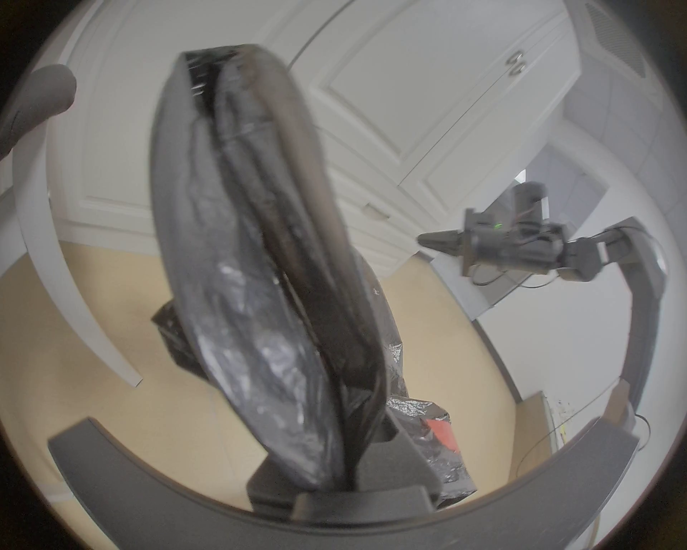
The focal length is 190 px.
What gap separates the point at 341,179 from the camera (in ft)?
1.376

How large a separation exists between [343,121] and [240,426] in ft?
2.101

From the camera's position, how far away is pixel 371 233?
24.49 inches

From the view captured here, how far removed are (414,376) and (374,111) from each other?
89.1cm

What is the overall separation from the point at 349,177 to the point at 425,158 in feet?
0.777

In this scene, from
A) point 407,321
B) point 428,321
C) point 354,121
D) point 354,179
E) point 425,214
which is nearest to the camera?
point 354,121

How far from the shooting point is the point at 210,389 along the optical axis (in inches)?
11.25

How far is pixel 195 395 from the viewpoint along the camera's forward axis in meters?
0.259

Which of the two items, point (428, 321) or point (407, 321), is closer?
point (407, 321)

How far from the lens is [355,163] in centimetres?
39.6

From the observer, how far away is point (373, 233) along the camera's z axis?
0.626 m

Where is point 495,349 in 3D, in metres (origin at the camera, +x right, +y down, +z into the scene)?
(1.672, 0.818, 1.597)

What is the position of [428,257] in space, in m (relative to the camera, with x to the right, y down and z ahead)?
(1.135, -0.226, 2.331)

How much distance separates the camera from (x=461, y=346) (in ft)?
4.063

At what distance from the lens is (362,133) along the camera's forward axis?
0.341m

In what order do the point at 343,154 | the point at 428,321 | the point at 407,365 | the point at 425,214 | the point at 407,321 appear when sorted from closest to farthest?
the point at 343,154, the point at 425,214, the point at 407,365, the point at 407,321, the point at 428,321

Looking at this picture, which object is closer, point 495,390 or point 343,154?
point 343,154

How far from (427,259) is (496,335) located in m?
1.267

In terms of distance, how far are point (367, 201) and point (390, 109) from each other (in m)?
0.246

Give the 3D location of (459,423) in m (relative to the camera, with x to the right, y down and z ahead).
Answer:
(0.562, 0.719, 0.651)

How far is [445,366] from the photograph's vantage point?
35.48 inches

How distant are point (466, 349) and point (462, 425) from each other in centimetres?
73.9

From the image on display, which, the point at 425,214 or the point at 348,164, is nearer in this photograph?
the point at 348,164
